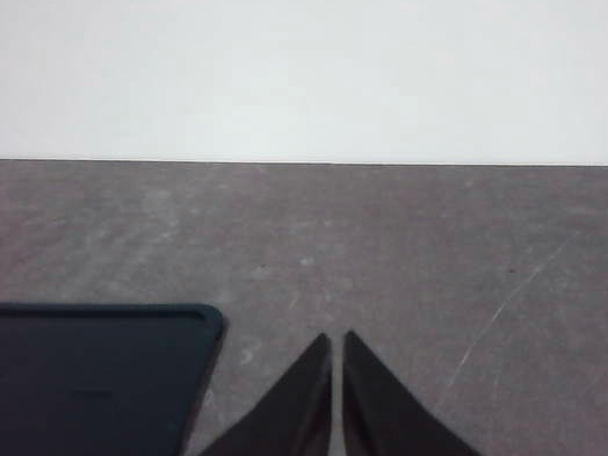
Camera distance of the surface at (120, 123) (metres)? About 0.728 metres.
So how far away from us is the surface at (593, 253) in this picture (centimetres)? About 48.3 centimetres.
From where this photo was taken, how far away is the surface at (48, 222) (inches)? About 22.6 inches.
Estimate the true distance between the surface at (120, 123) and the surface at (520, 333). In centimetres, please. About 58.0 centimetres.
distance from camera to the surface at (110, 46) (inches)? About 27.0 inches.
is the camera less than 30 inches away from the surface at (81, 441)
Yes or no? Yes.
